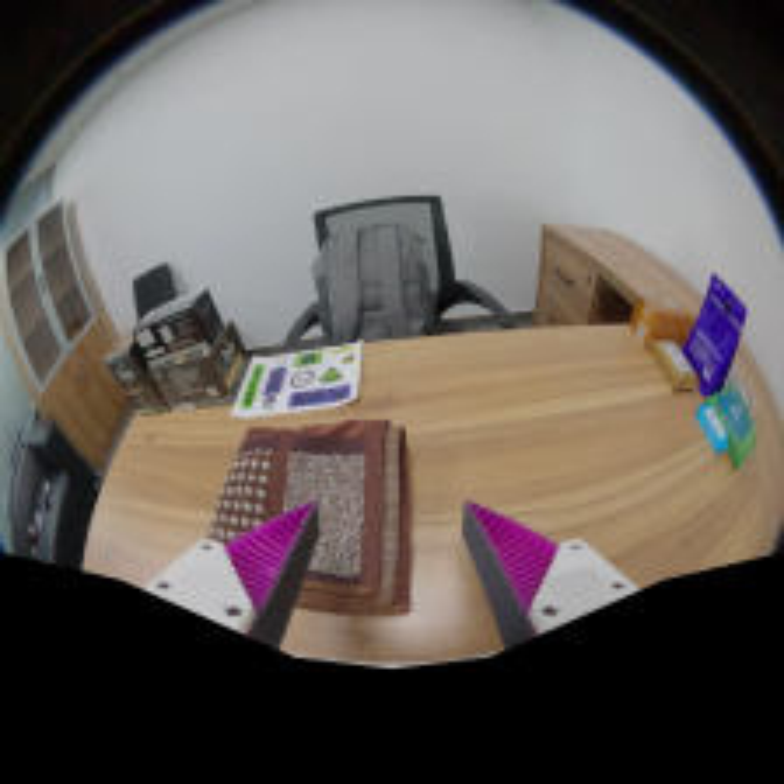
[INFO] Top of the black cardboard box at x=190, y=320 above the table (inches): 6.5
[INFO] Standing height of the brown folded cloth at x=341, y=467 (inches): 2.2
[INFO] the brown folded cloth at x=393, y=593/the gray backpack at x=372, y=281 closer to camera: brown folded cloth
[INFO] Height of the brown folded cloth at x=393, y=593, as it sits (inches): 1.7
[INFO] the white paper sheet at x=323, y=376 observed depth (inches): 17.2
